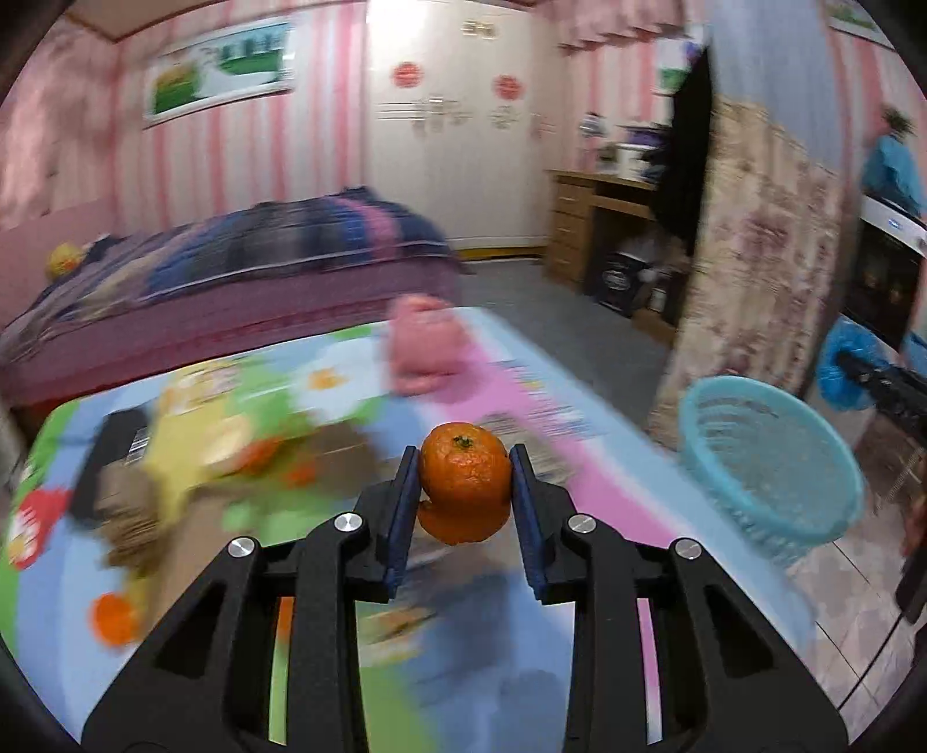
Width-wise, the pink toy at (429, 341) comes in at 78 mm.
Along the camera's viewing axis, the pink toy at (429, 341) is 335 mm out.
